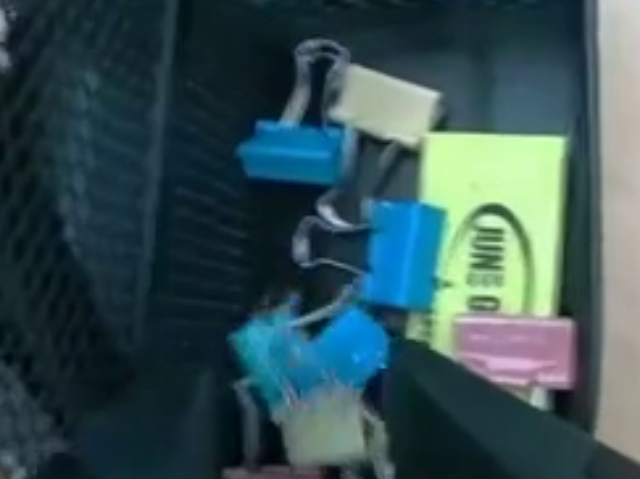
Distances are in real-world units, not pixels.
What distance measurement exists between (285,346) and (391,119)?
0.133ft

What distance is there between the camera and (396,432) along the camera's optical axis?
0.332 ft

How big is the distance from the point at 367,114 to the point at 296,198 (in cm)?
1.8

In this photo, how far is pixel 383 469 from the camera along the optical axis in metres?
0.134

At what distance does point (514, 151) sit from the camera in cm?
13.4

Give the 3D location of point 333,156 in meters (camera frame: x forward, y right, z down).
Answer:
(0.143, 0.002, -0.014)

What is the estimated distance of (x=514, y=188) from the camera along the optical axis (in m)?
0.134

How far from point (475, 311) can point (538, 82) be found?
3.7 cm

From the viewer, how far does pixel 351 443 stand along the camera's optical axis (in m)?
0.136

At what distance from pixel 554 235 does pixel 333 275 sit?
35 mm

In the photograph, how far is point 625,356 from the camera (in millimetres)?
126

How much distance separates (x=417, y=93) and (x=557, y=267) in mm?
35

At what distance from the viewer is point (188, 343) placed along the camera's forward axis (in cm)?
13.6

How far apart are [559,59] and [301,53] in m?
0.042

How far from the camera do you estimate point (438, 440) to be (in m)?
0.088

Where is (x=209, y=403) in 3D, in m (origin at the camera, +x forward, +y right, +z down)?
(0.088, -0.012, 0.017)

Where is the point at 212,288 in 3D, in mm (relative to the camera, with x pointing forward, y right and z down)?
(139, -18, 8)

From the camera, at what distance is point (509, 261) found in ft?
0.432
